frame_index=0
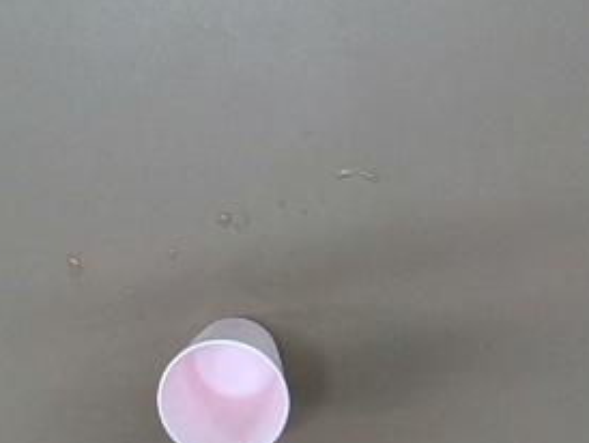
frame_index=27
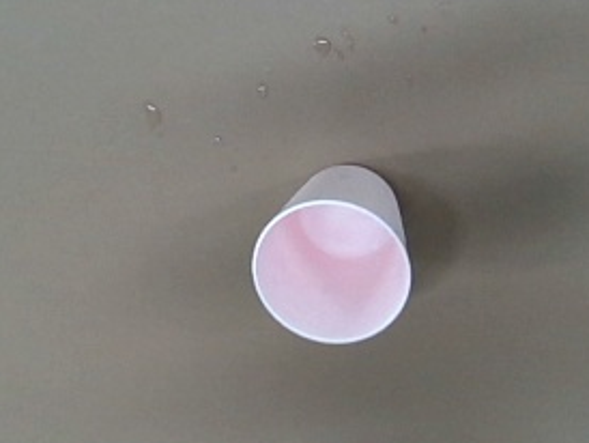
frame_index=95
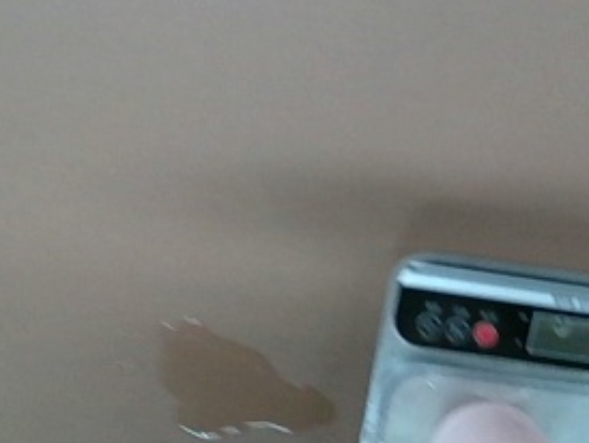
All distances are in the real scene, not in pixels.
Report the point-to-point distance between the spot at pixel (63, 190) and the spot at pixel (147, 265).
Between the spot at pixel (63, 190) and the spot at pixel (147, 265), the distance is 5.8 centimeters.
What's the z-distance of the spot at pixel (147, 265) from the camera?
The camera sees the spot at pixel (147, 265) at a depth of 44.4 centimeters.
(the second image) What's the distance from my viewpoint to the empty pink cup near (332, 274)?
The image puts the empty pink cup near (332, 274) at a depth of 45.6 centimeters.
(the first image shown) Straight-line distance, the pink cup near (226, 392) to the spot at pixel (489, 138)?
The direct distance between the pink cup near (226, 392) and the spot at pixel (489, 138) works out to 24.1 centimeters.
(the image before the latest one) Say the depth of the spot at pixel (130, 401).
Judging by eye, the spot at pixel (130, 401) is 54.9 centimeters from the camera.
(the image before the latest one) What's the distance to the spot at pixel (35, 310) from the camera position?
The distance from the camera to the spot at pixel (35, 310) is 53.3 centimeters.
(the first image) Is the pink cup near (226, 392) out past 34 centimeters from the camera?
Yes.
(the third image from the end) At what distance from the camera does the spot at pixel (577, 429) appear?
Relative to the camera, the spot at pixel (577, 429) sits at a depth of 56.8 centimeters.
